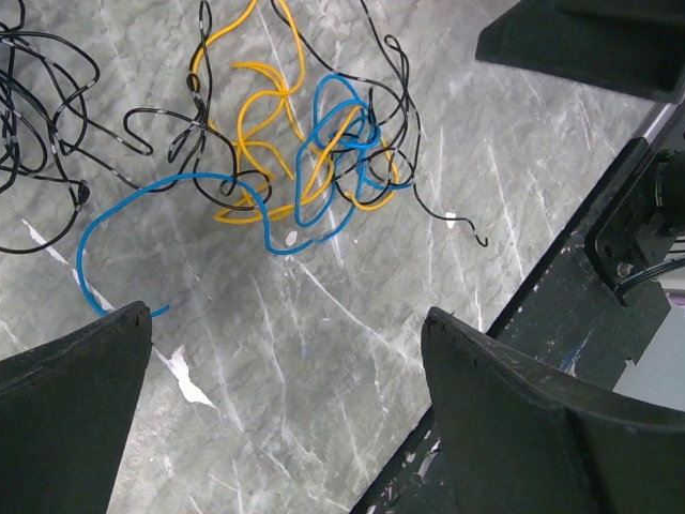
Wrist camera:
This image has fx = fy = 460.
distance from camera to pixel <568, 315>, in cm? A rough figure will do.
About 34 cm
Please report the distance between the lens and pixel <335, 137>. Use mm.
About 243 mm
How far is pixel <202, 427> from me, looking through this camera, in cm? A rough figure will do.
About 21 cm
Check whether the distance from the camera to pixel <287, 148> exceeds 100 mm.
Yes
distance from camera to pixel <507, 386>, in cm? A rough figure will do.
About 9 cm
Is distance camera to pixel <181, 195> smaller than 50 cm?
Yes
